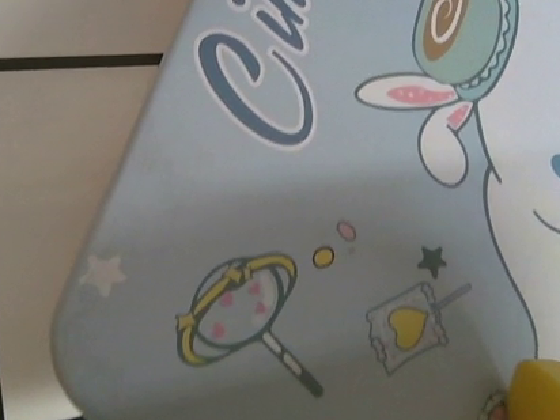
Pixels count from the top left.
depth of the surface at (485, 369)
(in millimeters) Digits only.
=> 97
Tell me the distance between the camera and the surface at (496, 379). (in millimeters) Digits only.
=> 97
How far off is the surface at (430, 102) from whoever took this picture in millimeters? Digits only.
=> 101
what depth is the surface at (242, 340) at
(in millimeters) Digits only.
=> 80
How far is the surface at (80, 345) from where the picture was taken in millimeters? Digits only.
=> 72
Estimate the camera's range to the surface at (366, 117). (in millimeters) Digits only.
=> 95
camera to the surface at (340, 382) distance pls
(in millimeters) Digits only.
=> 85
